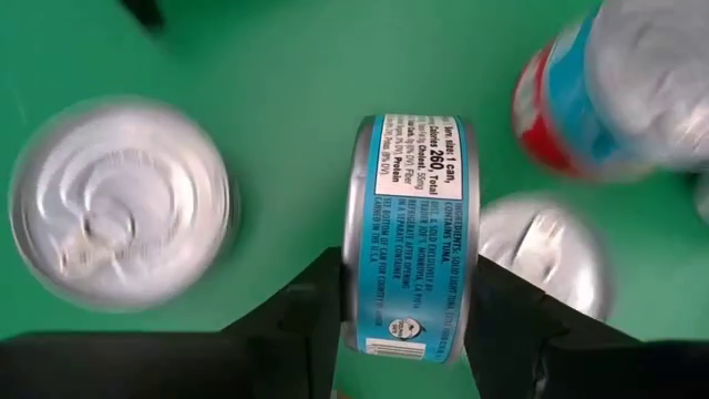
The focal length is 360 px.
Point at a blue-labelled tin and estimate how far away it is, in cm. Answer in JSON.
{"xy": [410, 232], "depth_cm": 8.9}
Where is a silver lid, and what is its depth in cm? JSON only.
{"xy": [116, 205], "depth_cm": 15.3}
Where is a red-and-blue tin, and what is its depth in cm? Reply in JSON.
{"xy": [599, 100], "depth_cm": 14.7}
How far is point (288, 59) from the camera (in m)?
0.20
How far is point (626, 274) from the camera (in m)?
0.22
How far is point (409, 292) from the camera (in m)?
0.09
